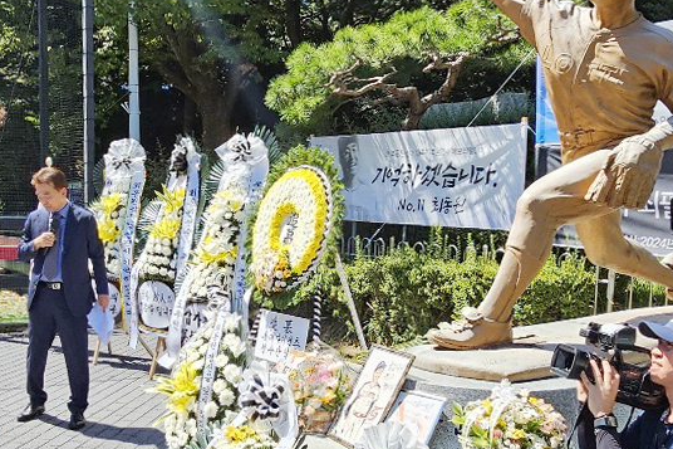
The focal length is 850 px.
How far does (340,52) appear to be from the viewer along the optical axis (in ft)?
37.3

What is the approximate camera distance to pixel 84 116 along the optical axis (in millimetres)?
11446

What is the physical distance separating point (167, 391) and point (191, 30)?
13.4 meters

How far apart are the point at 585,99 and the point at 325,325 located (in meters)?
6.85

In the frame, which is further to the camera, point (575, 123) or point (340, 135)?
point (340, 135)

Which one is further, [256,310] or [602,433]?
[256,310]

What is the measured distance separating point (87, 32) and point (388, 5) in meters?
7.60

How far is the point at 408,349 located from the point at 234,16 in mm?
14117

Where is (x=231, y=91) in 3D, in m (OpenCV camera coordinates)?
(-2.10, -2.64, 17.50)

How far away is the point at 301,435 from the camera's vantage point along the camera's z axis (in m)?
3.71

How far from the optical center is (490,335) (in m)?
4.19

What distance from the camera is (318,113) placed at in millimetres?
12219

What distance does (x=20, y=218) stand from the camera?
15.0 meters

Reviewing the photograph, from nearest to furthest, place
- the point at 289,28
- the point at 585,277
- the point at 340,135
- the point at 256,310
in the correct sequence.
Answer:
the point at 256,310 → the point at 585,277 → the point at 340,135 → the point at 289,28

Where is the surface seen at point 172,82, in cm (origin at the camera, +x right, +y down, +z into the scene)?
(-348, -298, 1857)

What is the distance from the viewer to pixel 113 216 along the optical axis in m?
9.49

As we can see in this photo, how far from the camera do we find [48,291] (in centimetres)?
666

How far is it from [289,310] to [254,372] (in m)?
1.79

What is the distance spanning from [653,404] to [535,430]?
0.53 metres

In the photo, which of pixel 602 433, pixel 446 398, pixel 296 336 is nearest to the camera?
pixel 602 433

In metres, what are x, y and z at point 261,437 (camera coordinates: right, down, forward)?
(-0.33, 0.95, 3.73)

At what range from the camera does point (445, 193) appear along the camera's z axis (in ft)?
32.6

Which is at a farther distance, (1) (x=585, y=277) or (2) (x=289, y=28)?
(2) (x=289, y=28)
